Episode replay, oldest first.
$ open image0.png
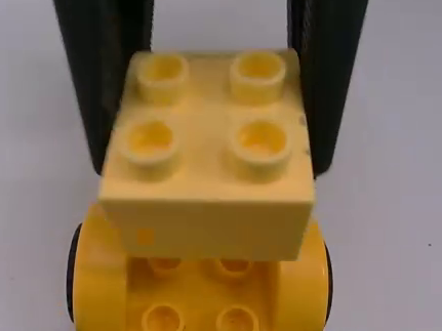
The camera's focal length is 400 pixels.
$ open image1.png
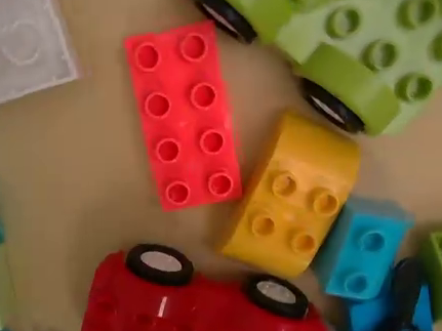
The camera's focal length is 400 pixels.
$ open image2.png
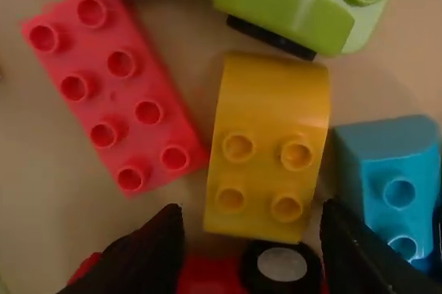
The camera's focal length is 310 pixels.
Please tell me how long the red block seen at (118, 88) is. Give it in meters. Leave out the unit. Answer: 0.063
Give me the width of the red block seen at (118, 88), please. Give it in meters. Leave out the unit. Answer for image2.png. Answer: 0.032
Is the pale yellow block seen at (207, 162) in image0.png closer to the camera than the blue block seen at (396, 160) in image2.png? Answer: Yes
